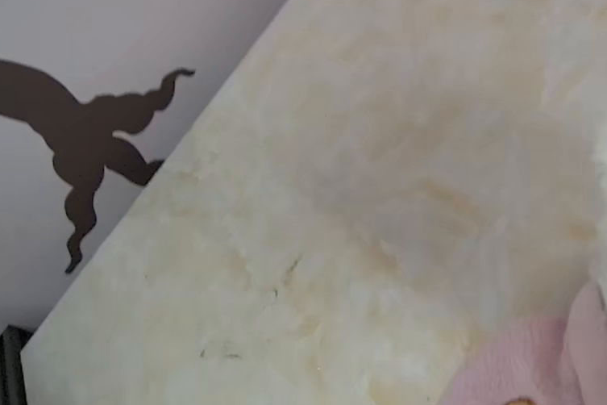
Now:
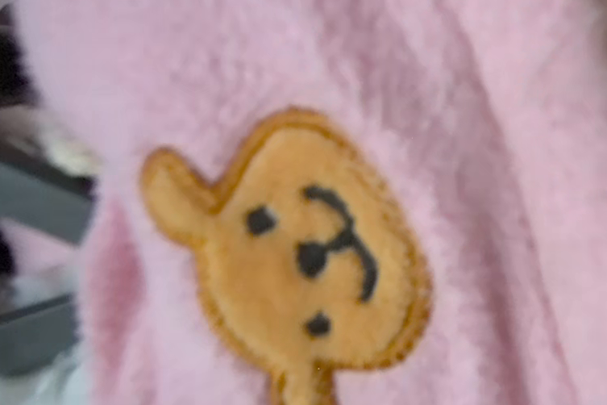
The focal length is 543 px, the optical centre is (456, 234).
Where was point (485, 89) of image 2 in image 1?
out of view
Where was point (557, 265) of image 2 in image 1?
out of view
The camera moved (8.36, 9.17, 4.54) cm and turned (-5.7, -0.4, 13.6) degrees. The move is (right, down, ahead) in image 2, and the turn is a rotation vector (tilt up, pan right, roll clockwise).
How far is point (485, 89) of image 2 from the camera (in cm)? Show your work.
Match in image 1: out of view, so can't triangulate
Depth by eye ≈ 6.4 cm
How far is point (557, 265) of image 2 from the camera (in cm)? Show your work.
Match in image 1: out of view, so can't triangulate
Depth by eye ≈ 6.9 cm
